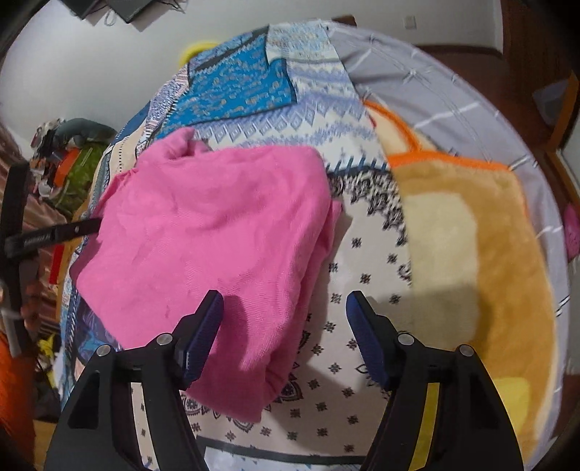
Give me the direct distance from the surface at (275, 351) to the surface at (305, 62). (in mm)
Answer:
350 mm
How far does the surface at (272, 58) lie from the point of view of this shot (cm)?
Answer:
25.5 cm
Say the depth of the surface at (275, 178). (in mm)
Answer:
150 mm
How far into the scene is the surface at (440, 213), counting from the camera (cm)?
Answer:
12.7 cm
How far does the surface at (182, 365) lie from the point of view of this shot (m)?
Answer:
0.064 m
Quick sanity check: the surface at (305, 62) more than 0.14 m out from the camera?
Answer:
yes
